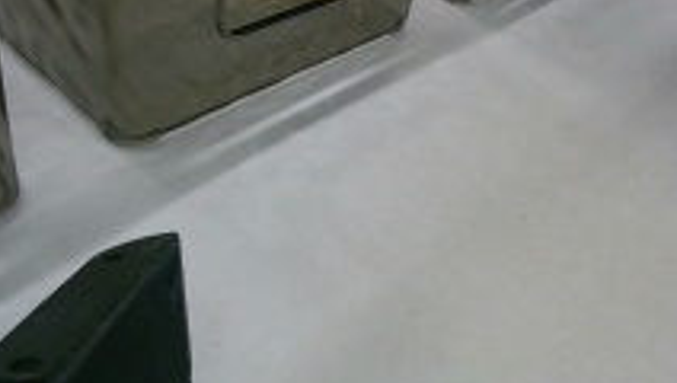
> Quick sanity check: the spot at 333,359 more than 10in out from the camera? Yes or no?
no
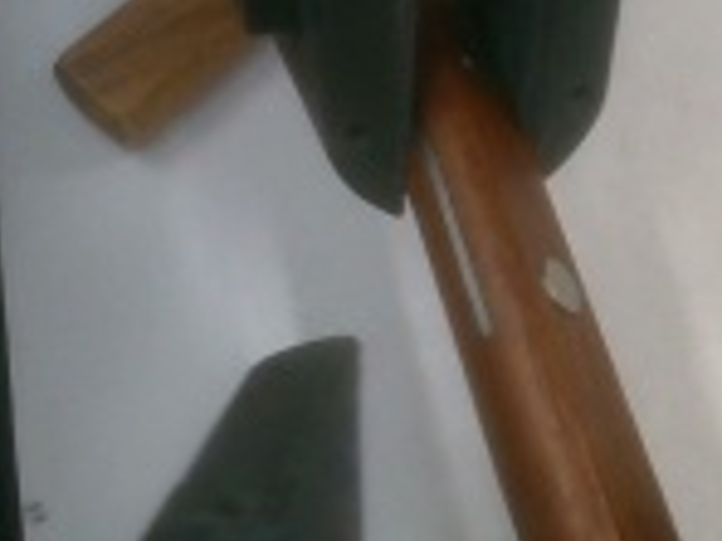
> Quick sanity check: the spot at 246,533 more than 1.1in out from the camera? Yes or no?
yes
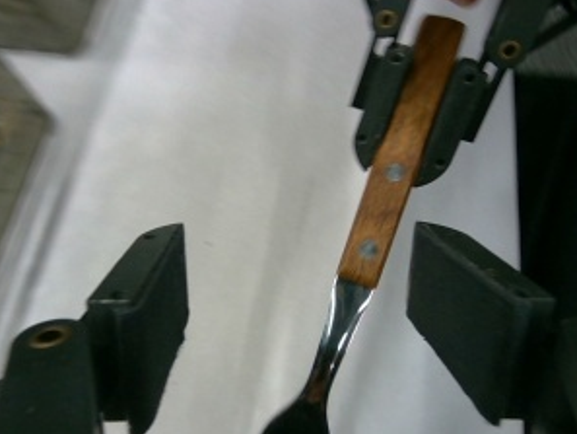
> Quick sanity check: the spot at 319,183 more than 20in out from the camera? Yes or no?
no
